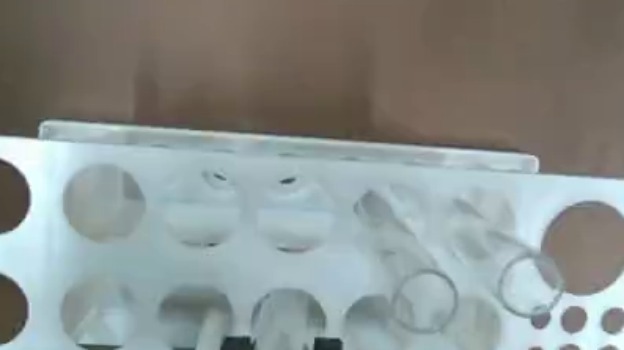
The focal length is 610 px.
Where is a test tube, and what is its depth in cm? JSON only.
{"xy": [420, 289], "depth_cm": 18.5}
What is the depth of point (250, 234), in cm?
18.0
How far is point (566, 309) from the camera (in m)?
0.189
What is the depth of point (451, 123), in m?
0.278
